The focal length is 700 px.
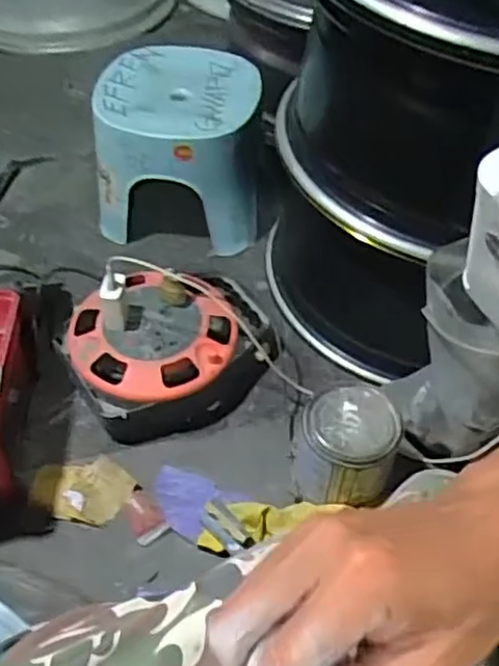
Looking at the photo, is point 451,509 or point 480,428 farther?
point 480,428

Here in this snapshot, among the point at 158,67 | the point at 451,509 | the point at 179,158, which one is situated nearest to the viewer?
the point at 451,509

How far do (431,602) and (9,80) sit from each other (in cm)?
133.4

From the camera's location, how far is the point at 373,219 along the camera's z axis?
76.5 centimetres

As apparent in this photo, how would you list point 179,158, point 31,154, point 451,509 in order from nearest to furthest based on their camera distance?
point 451,509, point 179,158, point 31,154

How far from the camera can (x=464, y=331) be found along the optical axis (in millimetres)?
646

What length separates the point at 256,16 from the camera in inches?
44.84

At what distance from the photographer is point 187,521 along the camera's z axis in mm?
782

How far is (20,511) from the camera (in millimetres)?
790

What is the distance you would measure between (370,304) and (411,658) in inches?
24.37

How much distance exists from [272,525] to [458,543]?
1.655 feet

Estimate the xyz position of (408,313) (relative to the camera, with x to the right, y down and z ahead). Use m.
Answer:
(0.188, -0.023, 0.826)

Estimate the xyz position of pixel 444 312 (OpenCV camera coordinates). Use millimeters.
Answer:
(181, -19, 646)

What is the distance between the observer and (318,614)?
242 millimetres

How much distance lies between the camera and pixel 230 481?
81.2 centimetres

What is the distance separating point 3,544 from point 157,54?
725 millimetres

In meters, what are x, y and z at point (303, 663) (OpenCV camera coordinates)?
(0.019, 0.114, 0.238)

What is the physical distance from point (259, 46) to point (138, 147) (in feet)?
1.20

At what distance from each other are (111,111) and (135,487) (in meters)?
0.52

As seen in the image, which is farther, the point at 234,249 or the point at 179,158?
the point at 234,249

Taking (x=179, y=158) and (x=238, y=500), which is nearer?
(x=238, y=500)

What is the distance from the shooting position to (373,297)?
0.83 m

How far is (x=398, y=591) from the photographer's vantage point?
0.813 ft
